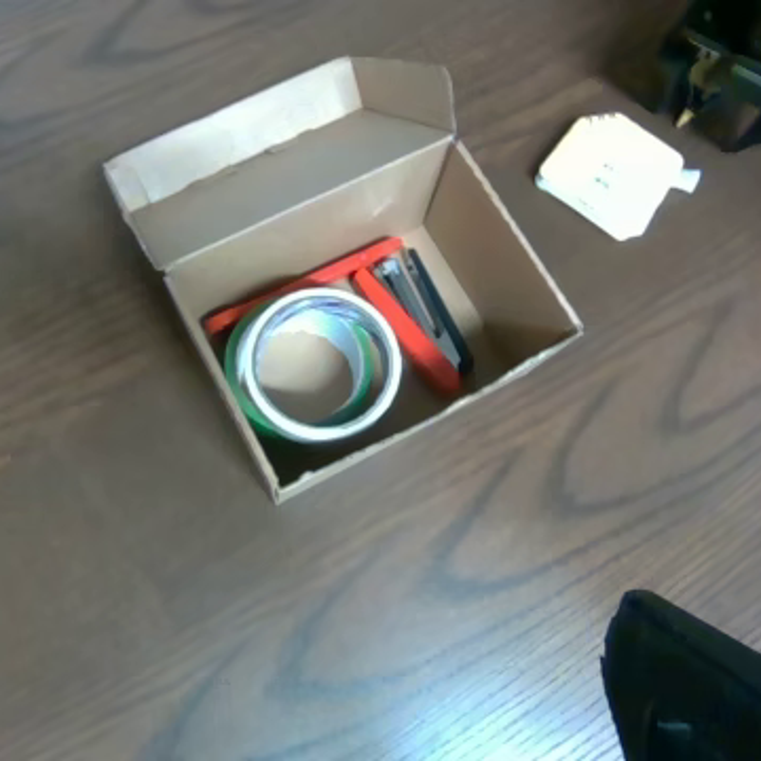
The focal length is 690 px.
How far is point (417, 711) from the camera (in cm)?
41.7
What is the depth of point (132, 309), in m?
0.486
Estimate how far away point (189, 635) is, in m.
0.429
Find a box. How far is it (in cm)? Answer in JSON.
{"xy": [326, 168], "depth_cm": 42.7}
